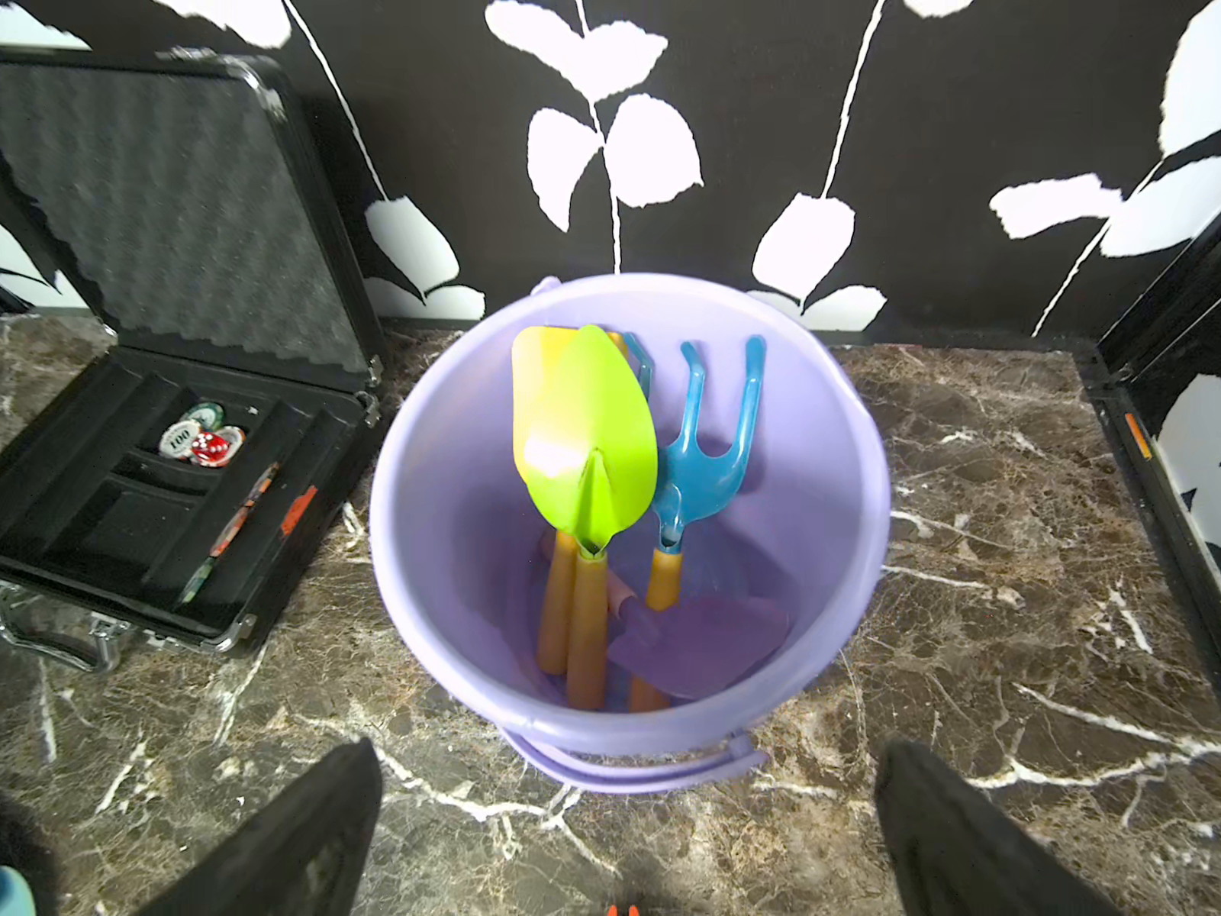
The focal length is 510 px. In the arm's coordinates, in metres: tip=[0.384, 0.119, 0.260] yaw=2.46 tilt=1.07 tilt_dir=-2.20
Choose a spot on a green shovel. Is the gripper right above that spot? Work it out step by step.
Green shovel: at (592, 429)
Where the gripper would land: (660, 821)
Error right in the image ~ -0.026 m
Error up in the image ~ 0.153 m
Image right, in the arm's axes = (cos(yaw), sin(yaw)) = (cos(2.46), sin(2.46)) = (-0.777, 0.630)
Image up, in the arm's axes = (-sin(yaw), cos(yaw)) = (-0.630, -0.777)
Move = error right * image right + error up * image up = -0.026 * (-0.777, 0.630) + 0.153 * (-0.630, -0.777) = (-0.076, -0.135) m
New position = tip + move = (0.384, 0.119) + (-0.076, -0.135) = (0.308, -0.016) m
Length of the move = sqrt((-0.076)**2 + (-0.135)**2) = 0.155 m
Lined up (within 0.02 m)? 0.155 >= 0.02, so no
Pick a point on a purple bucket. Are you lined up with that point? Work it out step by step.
Purple bucket: at (825, 475)
Where the gripper would land: (660, 821)
Error right in the image ~ 0.085 m
Error up in the image ~ 0.123 m
Image right, in the arm's axes = (cos(yaw), sin(yaw)) = (cos(2.46), sin(2.46)) = (-0.777, 0.630)
Image up, in the arm's axes = (-sin(yaw), cos(yaw)) = (-0.630, -0.777)
Move = error right * image right + error up * image up = 0.085 * (-0.777, 0.630) + 0.123 * (-0.630, -0.777) = (-0.144, -0.042) m
New position = tip + move = (0.384, 0.119) + (-0.144, -0.042) = (0.240, 0.077) m
Length of the move = sqrt((-0.144)**2 + (-0.042)**2) = 0.150 m
Lined up (within 0.02 m)? 0.150 >= 0.02, so no
